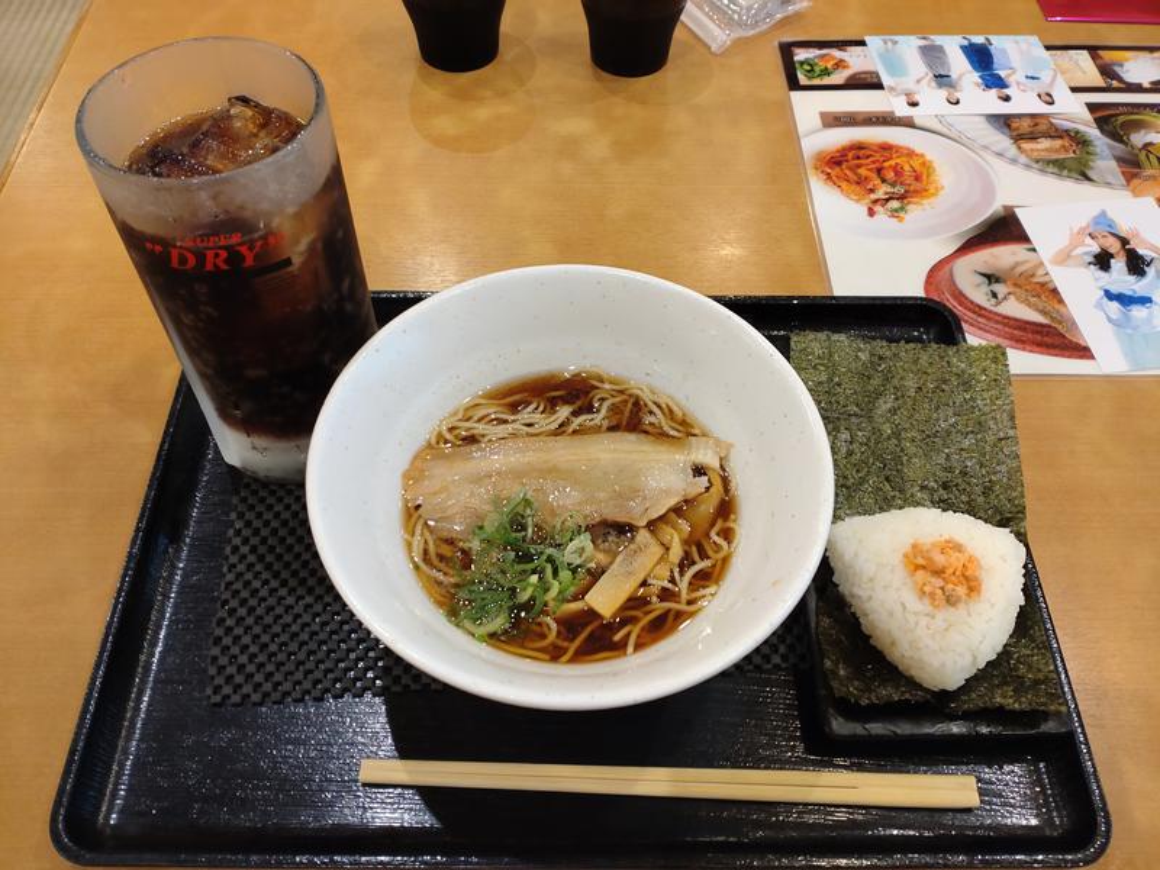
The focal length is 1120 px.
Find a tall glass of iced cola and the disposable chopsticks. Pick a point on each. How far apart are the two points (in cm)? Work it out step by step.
Tall glass of iced cola: at (234, 234), depth ≈ 34.6 cm
Disposable chopsticks: at (685, 780), depth ≈ 36.2 cm
Offset across the image ≈ 22.3 cm
Depth offset = 36.2 − 34.6 = 1.6 cm
Total distance = √(offset across the image² + depth offset²) = √(22.3² + 1.6²) = 22.4 cm
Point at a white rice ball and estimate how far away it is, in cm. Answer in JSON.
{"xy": [909, 611], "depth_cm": 37.2}
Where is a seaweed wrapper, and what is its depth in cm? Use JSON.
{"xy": [922, 466], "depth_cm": 42.4}
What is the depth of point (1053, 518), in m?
0.45
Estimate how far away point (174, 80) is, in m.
0.38
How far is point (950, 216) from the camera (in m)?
0.56
